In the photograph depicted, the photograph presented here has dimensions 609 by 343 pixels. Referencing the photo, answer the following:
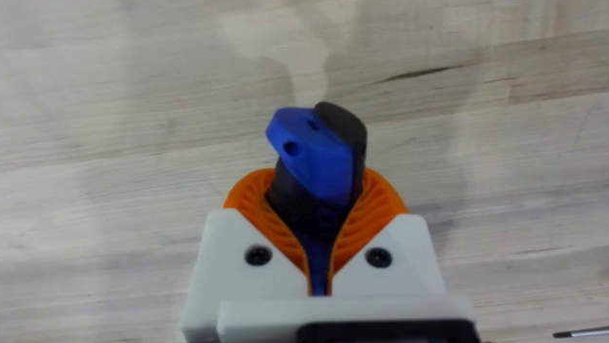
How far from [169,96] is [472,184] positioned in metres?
0.27

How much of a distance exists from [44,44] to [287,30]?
19.3 centimetres

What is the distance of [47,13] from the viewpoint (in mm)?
272

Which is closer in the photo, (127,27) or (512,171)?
(127,27)

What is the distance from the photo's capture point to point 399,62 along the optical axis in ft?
0.89

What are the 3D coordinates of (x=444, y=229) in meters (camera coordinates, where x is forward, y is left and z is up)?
(0.318, -0.126, -0.052)

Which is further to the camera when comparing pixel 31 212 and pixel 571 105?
pixel 31 212

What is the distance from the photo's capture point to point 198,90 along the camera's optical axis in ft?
0.94

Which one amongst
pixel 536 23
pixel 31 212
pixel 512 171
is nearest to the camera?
pixel 536 23

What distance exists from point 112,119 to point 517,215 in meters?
0.36

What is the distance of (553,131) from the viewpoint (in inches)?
11.21

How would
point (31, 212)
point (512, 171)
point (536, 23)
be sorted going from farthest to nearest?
point (31, 212) → point (512, 171) → point (536, 23)

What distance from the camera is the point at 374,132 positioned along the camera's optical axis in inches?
11.47

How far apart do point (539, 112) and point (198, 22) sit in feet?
0.91

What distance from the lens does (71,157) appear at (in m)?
0.31

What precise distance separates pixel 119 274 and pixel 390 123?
0.29 metres

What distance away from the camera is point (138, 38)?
0.902ft

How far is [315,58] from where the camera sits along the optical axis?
10.79 inches

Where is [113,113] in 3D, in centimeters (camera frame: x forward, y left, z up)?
(29.6, 16.0, 4.9)

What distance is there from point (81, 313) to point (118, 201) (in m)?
0.14

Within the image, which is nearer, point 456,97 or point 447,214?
point 456,97

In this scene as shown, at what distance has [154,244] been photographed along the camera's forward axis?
13.24 inches

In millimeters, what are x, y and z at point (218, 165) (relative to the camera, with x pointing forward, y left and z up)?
(307, 75, 5)
